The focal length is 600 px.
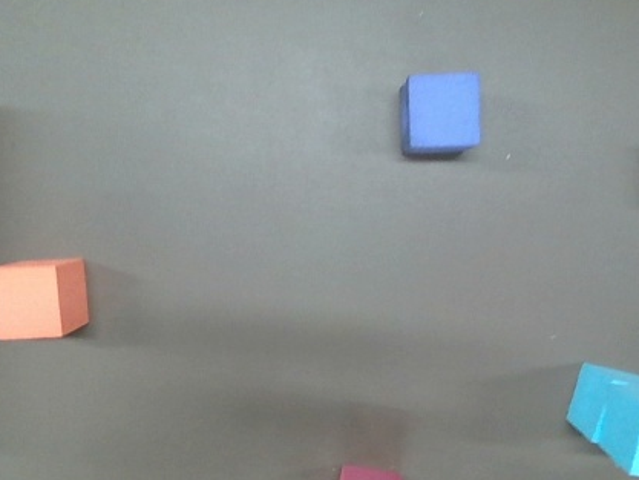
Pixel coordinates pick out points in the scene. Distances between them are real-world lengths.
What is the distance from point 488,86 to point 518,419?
323 mm

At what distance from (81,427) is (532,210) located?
1.600 feet

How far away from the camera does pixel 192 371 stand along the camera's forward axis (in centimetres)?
57.8

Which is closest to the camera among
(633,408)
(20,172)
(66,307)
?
(633,408)

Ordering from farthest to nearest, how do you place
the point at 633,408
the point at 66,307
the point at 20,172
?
the point at 20,172 → the point at 66,307 → the point at 633,408

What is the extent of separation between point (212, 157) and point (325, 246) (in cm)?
13.4

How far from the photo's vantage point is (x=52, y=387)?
582 millimetres

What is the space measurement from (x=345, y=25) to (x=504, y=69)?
0.498 ft

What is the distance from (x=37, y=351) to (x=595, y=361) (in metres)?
0.55

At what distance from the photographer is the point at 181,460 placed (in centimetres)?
58.4

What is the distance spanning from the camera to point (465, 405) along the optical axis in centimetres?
57.3

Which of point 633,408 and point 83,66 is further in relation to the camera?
point 83,66

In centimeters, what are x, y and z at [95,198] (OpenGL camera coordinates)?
(-21.1, 3.8, -56.8)

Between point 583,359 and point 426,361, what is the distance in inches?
6.06

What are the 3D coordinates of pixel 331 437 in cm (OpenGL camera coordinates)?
(1.2, -19.7, -57.9)

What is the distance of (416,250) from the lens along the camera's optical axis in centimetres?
56.4

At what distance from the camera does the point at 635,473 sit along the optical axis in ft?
1.49

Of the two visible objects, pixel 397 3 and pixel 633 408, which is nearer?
pixel 633 408

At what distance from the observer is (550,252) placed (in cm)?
56.1

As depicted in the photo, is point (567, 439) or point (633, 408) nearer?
point (633, 408)

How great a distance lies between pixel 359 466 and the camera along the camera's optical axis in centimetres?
57.9

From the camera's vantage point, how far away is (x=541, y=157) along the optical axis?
0.56 m

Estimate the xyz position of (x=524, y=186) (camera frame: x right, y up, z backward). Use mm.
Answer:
(194, 50, -557)
